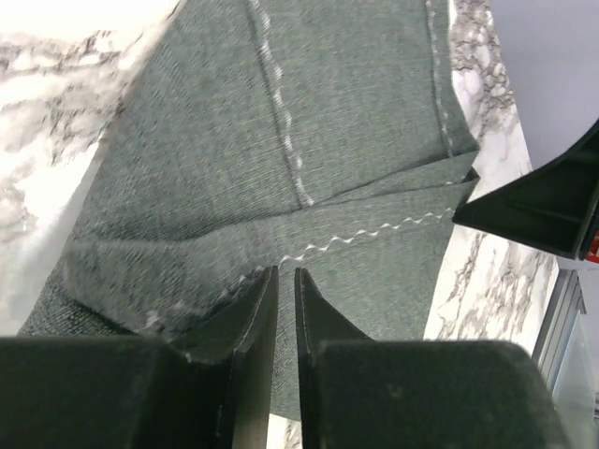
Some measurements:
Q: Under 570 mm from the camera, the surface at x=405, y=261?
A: Yes.
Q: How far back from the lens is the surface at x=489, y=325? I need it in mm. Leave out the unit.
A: 366
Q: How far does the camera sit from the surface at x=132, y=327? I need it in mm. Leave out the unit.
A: 128
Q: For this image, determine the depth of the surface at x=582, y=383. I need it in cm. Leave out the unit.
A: 59.4
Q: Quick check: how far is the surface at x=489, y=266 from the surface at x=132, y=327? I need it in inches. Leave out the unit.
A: 13.5
